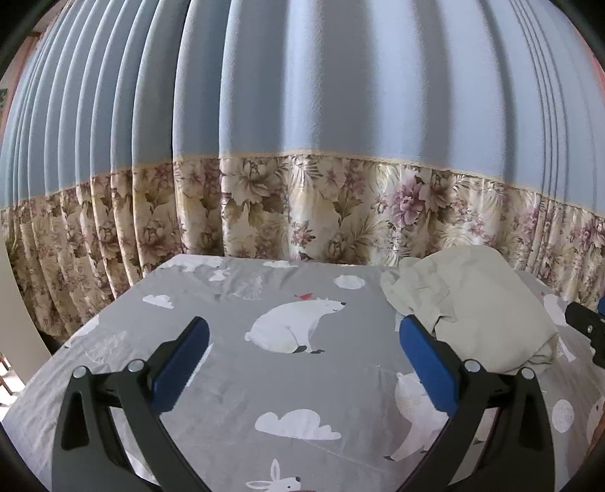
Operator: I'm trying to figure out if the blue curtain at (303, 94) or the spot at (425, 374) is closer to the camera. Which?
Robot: The spot at (425, 374).
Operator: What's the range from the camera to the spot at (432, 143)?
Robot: 47.2cm.
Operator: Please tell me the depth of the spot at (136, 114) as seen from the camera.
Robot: 43.5cm.
